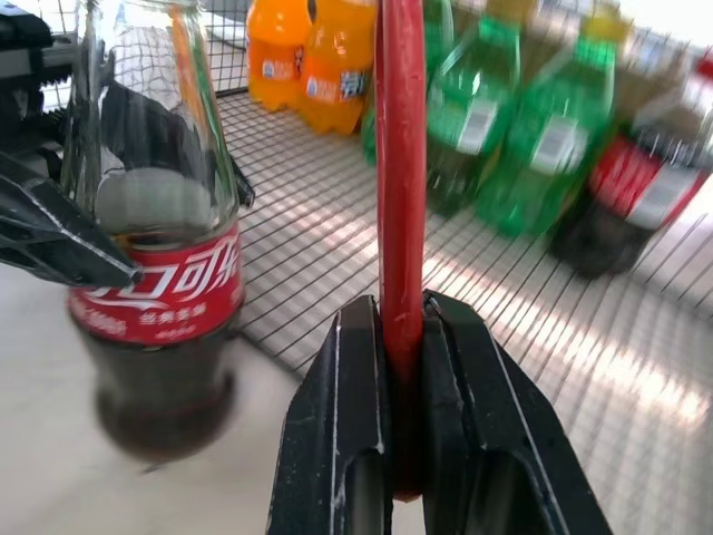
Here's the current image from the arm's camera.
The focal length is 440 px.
Comparing pixel (95, 483) with the flat red handle at (400, 168), the nearer to the camera is the flat red handle at (400, 168).
Between pixel (299, 99) and pixel (499, 387), the lens is nearest to pixel (499, 387).
The depth at pixel (464, 153) is 12.5 inches.
Ranking pixel (309, 307) and pixel (93, 247) by depth, the farther comes out as pixel (309, 307).
From where the picture was taken, pixel (274, 203) is about 13.0 inches away.
Measured in 3D, the distance from pixel (299, 99) to the flat red handle at (400, 168) is 14.9 inches.
